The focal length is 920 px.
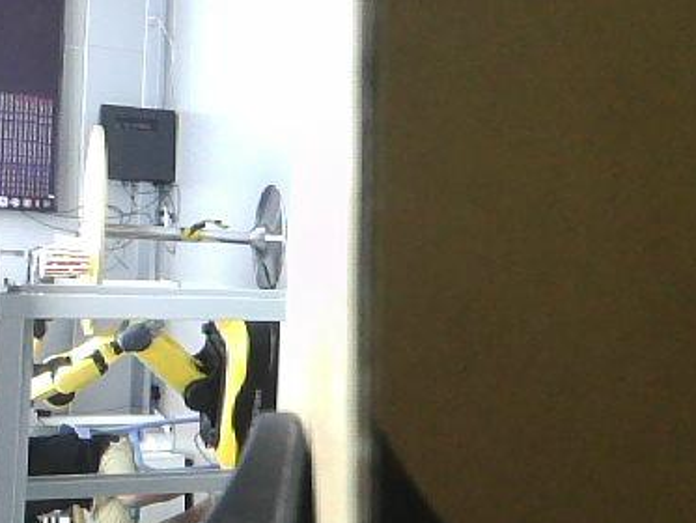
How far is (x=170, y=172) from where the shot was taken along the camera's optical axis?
263.30 inches

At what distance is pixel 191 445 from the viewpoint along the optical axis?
4999mm

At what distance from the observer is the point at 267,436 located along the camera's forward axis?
0.351ft

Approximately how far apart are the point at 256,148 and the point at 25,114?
2011 millimetres

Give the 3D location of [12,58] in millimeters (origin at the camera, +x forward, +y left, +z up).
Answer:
(6220, 2298, 1389)

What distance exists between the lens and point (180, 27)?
679.6 cm

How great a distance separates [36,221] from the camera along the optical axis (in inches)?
251.26

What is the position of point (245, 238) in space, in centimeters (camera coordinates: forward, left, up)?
(489.0, 54.8, 12.5)

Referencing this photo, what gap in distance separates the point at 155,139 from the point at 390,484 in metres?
6.761

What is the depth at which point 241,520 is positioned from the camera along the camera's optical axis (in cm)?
8.9

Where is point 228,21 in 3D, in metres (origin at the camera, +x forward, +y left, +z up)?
(5.936, 0.776, 1.562)

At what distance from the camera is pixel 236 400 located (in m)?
4.018

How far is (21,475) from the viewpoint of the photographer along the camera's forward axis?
1.838 metres

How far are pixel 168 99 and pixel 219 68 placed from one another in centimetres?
91.6

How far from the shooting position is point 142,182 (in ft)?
21.633

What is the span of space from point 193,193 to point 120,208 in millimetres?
674
